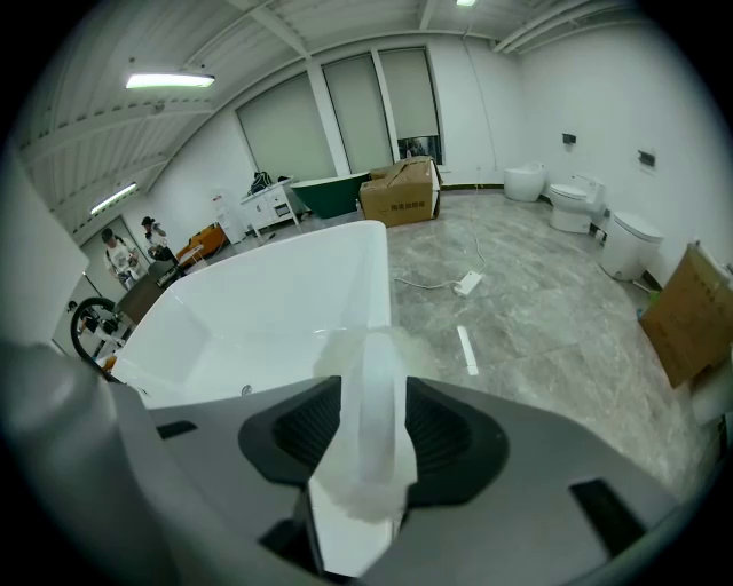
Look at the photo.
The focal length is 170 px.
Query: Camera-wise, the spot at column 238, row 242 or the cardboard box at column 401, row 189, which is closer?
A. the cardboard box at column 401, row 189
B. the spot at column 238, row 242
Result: A
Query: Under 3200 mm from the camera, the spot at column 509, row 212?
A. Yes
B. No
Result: A
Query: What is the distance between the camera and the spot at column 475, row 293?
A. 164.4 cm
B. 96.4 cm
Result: B
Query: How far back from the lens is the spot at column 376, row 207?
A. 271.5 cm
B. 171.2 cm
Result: B
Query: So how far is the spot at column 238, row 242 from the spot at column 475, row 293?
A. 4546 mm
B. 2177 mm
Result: A
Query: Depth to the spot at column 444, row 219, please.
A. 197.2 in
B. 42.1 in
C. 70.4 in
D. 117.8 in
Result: C
